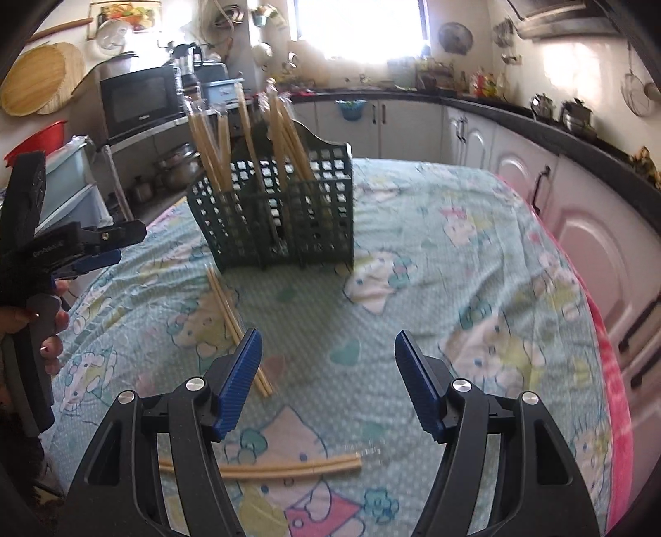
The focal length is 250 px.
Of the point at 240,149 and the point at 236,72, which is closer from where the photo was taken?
the point at 240,149

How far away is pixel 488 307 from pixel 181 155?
126.5cm

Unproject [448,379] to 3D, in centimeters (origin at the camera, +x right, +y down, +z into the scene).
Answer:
(4.3, 3.9, 7.8)

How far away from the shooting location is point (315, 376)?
19.1 cm

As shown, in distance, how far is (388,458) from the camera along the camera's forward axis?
134mm

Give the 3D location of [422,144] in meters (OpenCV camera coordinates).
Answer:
(0.613, -0.826, 1.420)

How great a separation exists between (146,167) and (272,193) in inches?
54.05

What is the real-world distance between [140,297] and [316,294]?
24.6 centimetres

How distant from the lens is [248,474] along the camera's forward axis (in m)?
0.12

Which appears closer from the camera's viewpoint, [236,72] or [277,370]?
[277,370]

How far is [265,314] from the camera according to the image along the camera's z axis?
0.24 meters

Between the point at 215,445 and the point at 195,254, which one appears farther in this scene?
the point at 195,254

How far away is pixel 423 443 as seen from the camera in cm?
13.8

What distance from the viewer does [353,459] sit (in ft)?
0.44

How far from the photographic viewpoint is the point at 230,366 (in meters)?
0.09

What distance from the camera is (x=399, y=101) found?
1.27 metres

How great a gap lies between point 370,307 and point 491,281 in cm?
14.6

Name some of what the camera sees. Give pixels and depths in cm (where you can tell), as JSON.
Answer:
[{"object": "microwave", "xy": [141, 99]}, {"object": "dark green slotted utensil caddy", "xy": [289, 215], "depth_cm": 25.1}]
